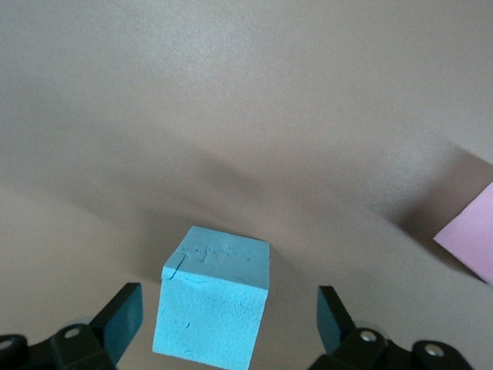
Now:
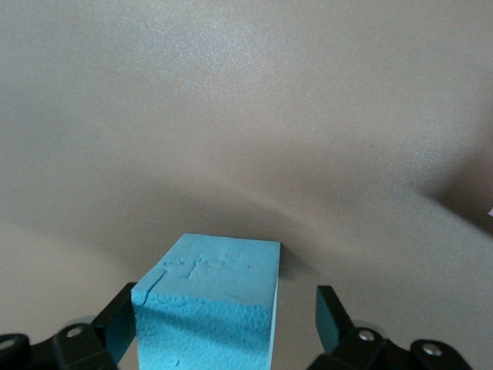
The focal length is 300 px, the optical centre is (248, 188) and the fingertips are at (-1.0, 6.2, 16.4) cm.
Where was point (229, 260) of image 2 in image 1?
[232, 252]
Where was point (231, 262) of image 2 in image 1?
[234, 254]
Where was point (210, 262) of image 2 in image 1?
[218, 252]
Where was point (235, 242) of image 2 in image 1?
[234, 238]
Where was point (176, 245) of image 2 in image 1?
[188, 235]
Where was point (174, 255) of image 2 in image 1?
[188, 243]
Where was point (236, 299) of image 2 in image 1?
[243, 282]
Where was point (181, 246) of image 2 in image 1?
[192, 236]
